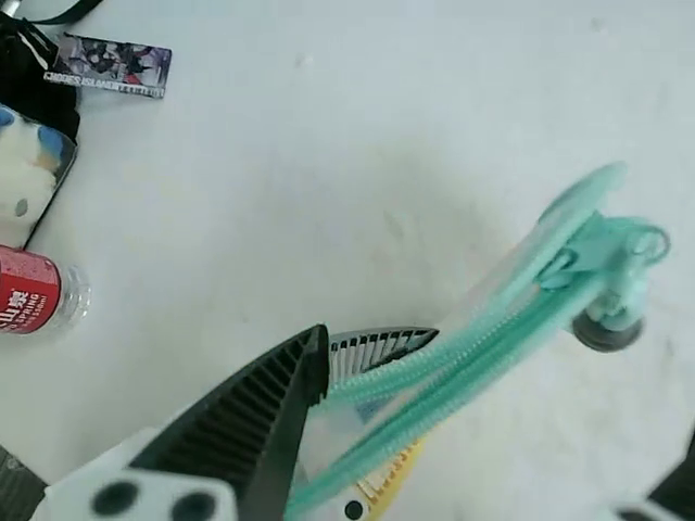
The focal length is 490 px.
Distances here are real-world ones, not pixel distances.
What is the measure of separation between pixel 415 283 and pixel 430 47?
183 millimetres

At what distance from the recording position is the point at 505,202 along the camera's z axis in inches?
12.97

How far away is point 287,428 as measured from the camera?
0.10 metres

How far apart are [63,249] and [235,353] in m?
0.19

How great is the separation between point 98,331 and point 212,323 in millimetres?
102

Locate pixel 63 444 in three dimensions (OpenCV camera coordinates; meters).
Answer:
(-0.227, 0.142, 0.379)

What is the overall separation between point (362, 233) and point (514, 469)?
7.07 inches

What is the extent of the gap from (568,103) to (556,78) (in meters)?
0.02

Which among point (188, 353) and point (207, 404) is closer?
point (207, 404)

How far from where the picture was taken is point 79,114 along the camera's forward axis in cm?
45.4

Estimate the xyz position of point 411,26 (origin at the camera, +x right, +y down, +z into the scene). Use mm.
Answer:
(41, -182, 381)

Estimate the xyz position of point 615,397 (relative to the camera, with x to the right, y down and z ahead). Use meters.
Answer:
(0.150, 0.080, 0.286)

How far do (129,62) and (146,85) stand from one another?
0.99 inches

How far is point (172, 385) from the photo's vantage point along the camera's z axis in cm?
36.5

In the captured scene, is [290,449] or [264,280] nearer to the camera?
[290,449]

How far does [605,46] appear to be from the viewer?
33.6 centimetres

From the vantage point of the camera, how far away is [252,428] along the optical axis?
95mm

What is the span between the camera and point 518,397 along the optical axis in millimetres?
300

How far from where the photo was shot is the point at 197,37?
43.5 centimetres

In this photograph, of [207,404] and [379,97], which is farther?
[379,97]

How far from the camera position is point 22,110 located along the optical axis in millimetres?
396
